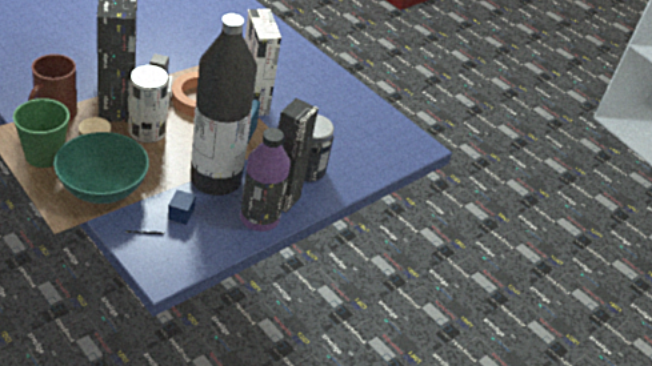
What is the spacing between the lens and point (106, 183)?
1339mm

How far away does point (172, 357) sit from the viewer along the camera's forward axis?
1.949 metres

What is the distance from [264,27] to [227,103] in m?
0.260

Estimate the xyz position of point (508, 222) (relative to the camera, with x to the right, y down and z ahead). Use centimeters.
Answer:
(52.6, 11.5, 248.0)

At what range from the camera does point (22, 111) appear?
132.2 centimetres

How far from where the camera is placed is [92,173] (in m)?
1.348

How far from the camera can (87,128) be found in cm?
138.3

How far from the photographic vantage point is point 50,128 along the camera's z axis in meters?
1.367

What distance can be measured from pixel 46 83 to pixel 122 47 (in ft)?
0.470

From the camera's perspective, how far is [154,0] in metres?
1.764

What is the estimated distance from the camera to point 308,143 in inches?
51.21

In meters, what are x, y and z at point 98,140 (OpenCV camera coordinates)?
(-0.374, -0.070, 1.353)

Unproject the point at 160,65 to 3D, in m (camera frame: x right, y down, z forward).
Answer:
(-0.311, -0.221, 1.555)

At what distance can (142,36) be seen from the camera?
1.660 m
